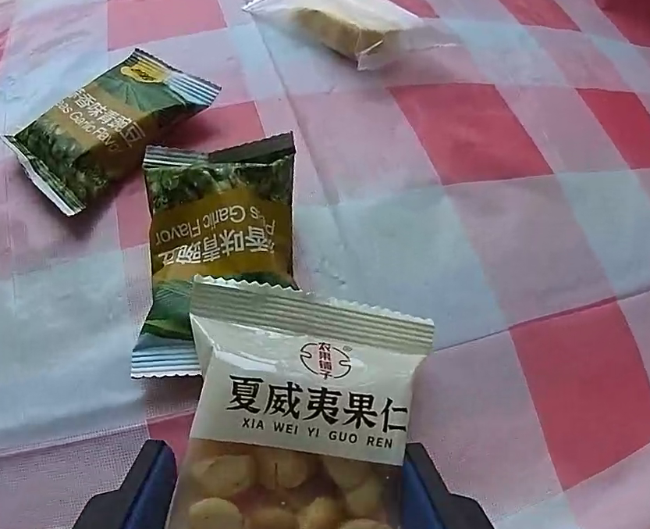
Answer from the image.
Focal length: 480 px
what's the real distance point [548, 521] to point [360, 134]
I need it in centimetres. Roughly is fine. 15
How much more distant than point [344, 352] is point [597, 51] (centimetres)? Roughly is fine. 13
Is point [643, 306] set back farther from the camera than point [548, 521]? Yes.
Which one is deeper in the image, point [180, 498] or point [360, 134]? point [360, 134]
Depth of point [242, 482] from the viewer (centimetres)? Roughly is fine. 10
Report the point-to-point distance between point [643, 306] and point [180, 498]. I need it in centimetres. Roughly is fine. 18
